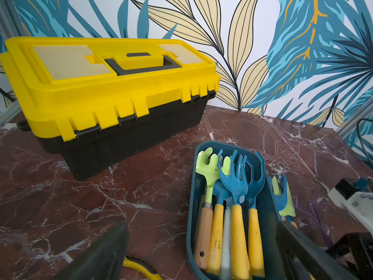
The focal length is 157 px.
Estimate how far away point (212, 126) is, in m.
0.51
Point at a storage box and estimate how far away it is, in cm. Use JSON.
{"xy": [192, 194], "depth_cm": 26.4}
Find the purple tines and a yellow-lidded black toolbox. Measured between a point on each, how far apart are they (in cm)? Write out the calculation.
Purple tines: at (315, 211), depth: about 39.7 cm
Yellow-lidded black toolbox: at (113, 97), depth: about 22.8 cm
Gap in the image plane: about 47.4 cm
Depth gap = 39.7 - 22.8 = 16.9 cm
Distance = sqrt(gap in the image plane^2 + depth gap^2) = sqrt(47.4^2 + 16.9^2) = 50.3 cm
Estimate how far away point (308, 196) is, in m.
0.42
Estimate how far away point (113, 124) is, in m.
0.23
